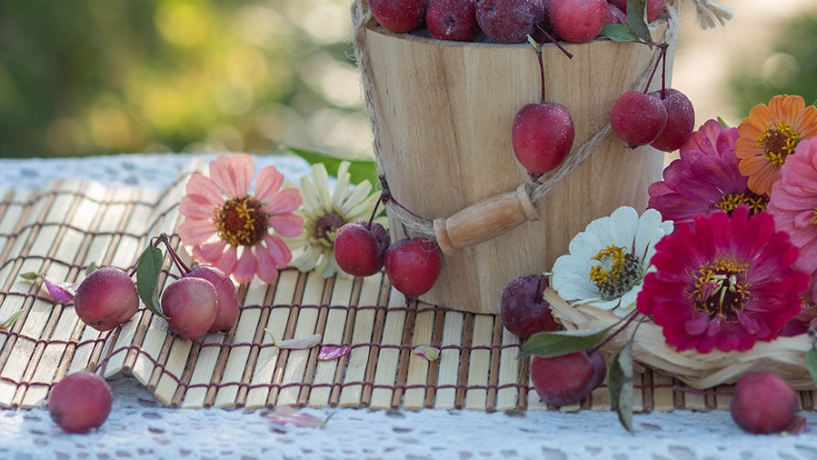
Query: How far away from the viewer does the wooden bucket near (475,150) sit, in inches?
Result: 28.1in
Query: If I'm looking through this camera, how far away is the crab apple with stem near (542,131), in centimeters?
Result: 68.5cm
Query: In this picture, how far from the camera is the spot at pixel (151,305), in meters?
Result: 0.690m
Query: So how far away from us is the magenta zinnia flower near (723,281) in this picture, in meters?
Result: 0.641m
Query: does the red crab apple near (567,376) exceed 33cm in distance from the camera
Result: yes
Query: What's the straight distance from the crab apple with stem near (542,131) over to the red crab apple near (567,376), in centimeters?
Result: 10.5cm
